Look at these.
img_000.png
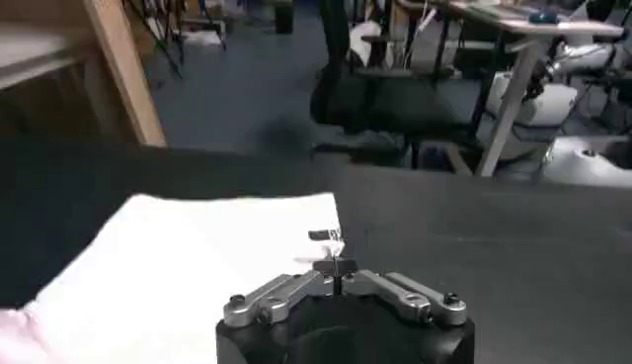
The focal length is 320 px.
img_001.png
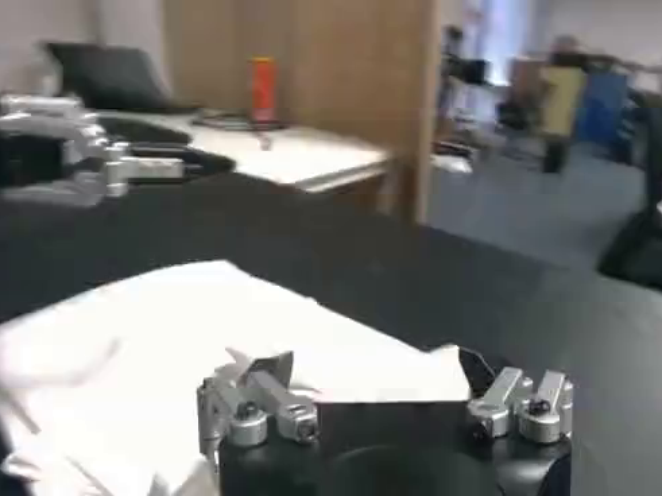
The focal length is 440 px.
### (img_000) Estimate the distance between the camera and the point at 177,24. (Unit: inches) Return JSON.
{"result_in": 152.6}

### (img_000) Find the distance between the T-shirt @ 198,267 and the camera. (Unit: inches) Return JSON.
{"result_in": 9.2}

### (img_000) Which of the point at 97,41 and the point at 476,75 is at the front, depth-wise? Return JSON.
{"result": "point at 97,41"}

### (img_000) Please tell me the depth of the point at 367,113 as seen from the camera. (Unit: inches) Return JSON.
{"result_in": 50.9}

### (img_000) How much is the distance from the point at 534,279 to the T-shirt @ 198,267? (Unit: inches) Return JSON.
{"result_in": 9.7}

